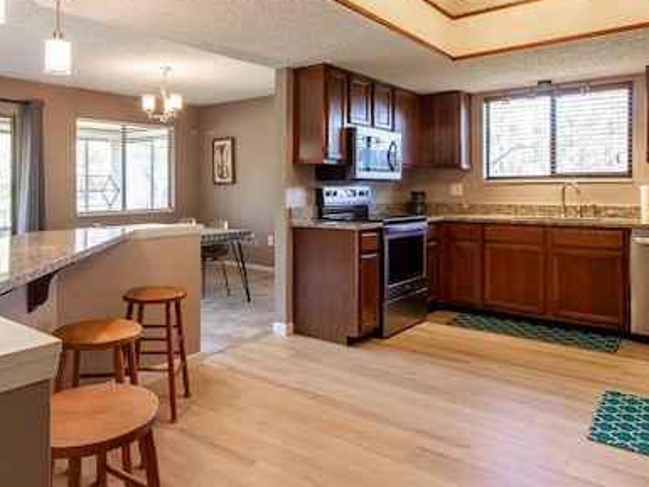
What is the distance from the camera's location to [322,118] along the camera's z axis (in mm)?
3829

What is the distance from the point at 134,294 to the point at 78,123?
4.13 meters

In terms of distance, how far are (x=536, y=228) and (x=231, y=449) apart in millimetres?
3225

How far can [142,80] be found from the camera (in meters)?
5.30

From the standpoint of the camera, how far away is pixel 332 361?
137 inches

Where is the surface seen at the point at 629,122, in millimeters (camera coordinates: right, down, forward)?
(2615, -1072, 4559)

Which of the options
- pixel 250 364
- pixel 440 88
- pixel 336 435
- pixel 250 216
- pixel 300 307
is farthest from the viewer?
pixel 250 216

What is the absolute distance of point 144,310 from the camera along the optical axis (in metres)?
2.91

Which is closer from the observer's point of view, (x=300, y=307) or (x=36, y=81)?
(x=300, y=307)

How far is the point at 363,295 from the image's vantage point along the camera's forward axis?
12.6 ft

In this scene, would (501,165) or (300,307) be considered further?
(501,165)

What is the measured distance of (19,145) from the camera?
16.7 feet

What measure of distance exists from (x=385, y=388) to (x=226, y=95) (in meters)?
4.74

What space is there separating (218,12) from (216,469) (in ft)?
7.42

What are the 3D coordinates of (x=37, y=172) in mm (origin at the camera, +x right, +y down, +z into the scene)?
(-3158, -776, 5112)

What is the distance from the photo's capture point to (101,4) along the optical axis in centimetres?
239

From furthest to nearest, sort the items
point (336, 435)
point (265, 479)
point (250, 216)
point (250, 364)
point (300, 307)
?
point (250, 216), point (300, 307), point (250, 364), point (336, 435), point (265, 479)

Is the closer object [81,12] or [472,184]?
[81,12]

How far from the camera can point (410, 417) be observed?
270cm

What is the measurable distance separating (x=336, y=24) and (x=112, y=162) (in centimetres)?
460

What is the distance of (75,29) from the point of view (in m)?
3.41

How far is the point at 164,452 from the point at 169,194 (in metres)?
5.33

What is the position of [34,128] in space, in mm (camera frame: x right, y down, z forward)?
(-3204, -1262, 5081)
